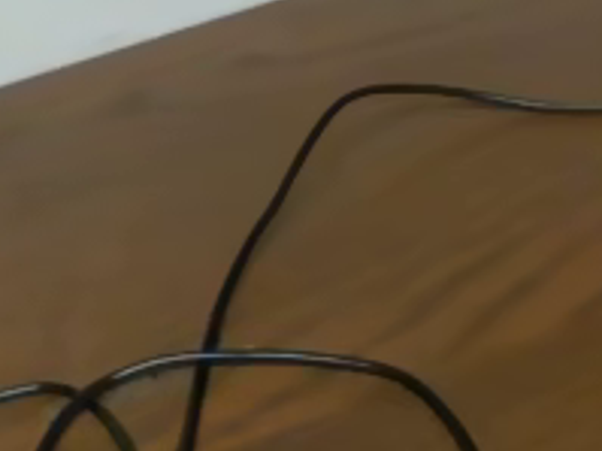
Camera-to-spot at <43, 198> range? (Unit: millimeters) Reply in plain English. About 479 mm.
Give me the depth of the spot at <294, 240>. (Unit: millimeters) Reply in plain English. 425 mm or so.
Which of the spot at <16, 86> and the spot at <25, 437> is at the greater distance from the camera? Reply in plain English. the spot at <16, 86>
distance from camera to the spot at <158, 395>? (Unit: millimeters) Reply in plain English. I'd estimate 358 mm.
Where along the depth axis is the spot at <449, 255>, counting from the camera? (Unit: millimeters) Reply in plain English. That's 402 mm.
